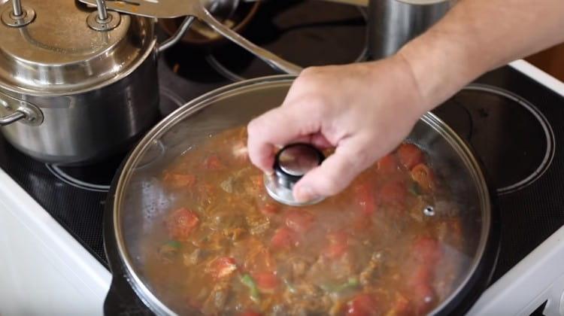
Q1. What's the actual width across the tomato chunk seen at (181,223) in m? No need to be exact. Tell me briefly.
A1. Around 0.03 meters, I'd say.

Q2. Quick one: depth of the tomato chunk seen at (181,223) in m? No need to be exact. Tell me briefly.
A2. 0.84 meters.

